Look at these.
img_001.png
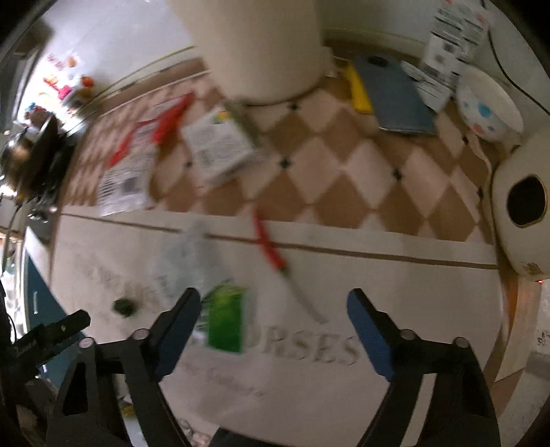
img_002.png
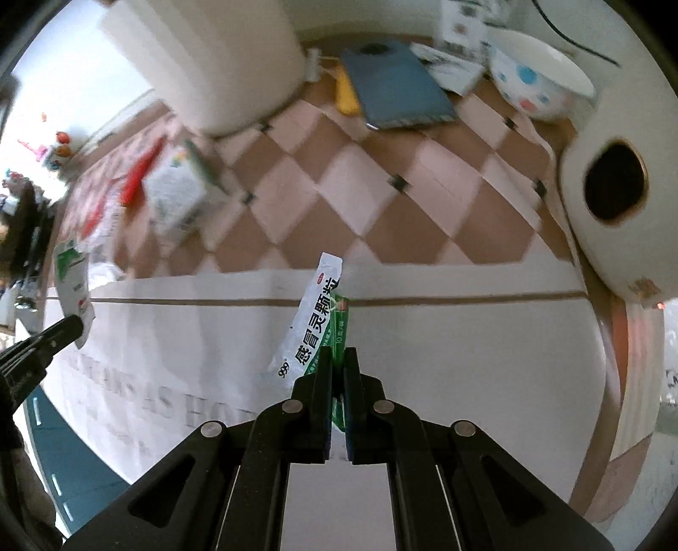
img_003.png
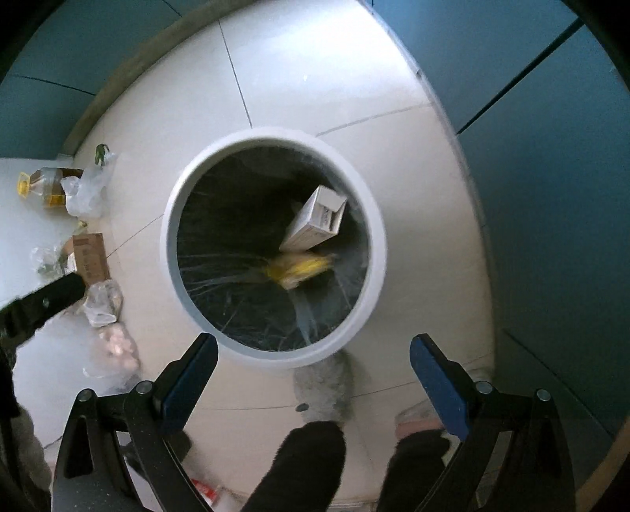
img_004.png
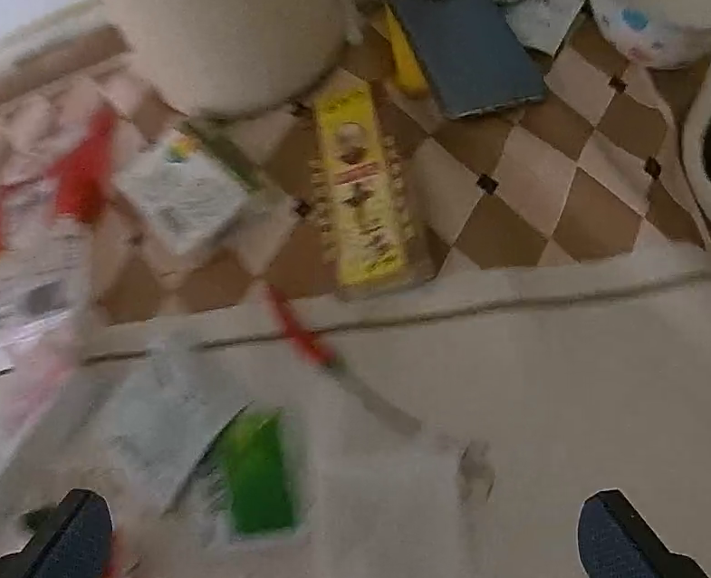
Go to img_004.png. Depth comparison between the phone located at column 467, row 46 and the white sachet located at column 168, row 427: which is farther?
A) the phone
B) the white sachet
A) the phone

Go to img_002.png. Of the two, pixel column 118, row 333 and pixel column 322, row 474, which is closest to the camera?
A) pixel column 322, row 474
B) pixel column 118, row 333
A) pixel column 322, row 474

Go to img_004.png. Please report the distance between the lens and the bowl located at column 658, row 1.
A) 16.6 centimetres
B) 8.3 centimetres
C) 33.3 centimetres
C) 33.3 centimetres

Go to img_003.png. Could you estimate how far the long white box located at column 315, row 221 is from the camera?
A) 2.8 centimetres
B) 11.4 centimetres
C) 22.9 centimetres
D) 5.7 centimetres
C) 22.9 centimetres

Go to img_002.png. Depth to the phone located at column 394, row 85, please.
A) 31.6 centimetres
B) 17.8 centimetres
B) 17.8 centimetres

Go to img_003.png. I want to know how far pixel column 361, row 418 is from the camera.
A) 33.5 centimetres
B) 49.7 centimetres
B) 49.7 centimetres

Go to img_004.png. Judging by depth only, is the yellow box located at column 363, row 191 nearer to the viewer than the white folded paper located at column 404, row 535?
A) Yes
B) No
B) No

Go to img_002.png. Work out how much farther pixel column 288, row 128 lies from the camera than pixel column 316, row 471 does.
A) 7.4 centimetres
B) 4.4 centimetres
A) 7.4 centimetres

